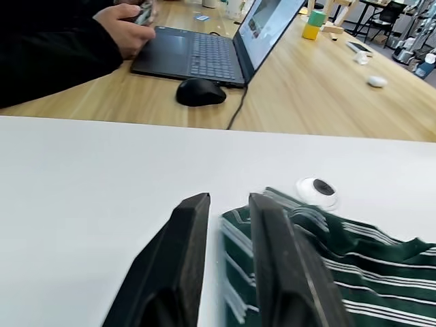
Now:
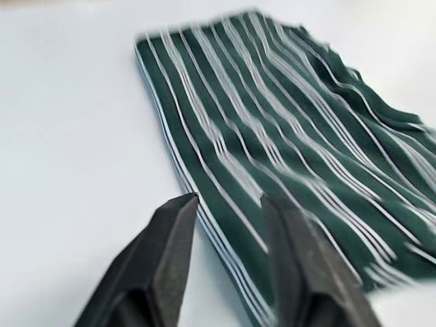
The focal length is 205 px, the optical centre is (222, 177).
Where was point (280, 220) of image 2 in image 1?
on the gripper
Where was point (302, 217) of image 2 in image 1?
on the gripper
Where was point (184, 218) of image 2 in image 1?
on the gripper
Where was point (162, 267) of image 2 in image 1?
on the gripper
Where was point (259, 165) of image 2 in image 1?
out of view
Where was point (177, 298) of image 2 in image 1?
on the gripper
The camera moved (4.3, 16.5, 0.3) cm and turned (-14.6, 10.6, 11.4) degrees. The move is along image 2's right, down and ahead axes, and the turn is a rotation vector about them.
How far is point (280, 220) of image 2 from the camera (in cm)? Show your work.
In image 1: it moves with the camera, so can't triangulate
Depth ≈ 6.9 cm
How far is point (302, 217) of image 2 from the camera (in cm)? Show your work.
In image 1: it moves with the camera, so can't triangulate
Depth ≈ 7.0 cm
